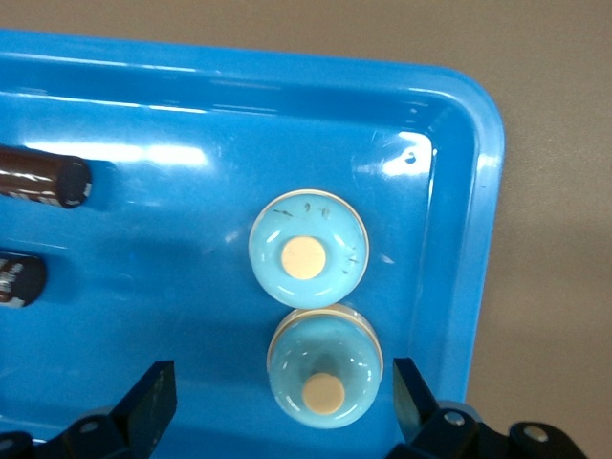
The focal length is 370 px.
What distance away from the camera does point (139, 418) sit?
11.7 centimetres

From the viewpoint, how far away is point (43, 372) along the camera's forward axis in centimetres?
23.1

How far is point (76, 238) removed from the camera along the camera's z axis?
0.219 metres

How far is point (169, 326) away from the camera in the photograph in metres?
0.222

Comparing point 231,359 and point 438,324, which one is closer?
point 438,324

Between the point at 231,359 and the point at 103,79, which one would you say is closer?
the point at 103,79

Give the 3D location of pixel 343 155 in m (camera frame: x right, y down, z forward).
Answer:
(0.020, -0.042, 0.203)

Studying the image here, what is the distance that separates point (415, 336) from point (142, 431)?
14.4 cm

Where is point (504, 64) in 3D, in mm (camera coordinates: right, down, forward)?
(105, -89, 196)

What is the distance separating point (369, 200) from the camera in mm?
205

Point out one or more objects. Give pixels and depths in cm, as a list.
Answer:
- cream button (324, 376): 17.6 cm

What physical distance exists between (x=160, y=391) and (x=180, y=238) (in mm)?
100

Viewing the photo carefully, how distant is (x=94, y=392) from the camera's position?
230mm

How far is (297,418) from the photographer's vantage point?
18.6cm

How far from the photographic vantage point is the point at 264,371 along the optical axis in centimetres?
22.2

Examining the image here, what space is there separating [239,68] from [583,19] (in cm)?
17.9

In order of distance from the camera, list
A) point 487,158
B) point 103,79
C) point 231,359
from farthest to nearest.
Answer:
point 231,359, point 103,79, point 487,158

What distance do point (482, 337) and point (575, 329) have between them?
5.1 centimetres
